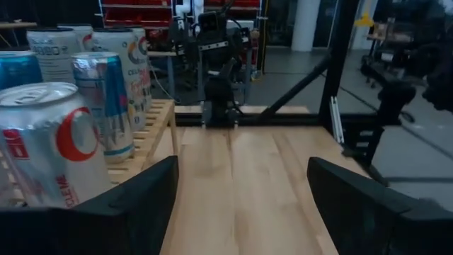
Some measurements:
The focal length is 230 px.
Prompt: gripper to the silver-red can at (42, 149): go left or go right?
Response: Left, as far as I can tell.

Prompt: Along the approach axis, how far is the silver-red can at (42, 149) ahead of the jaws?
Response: Around 50 millimeters forward.

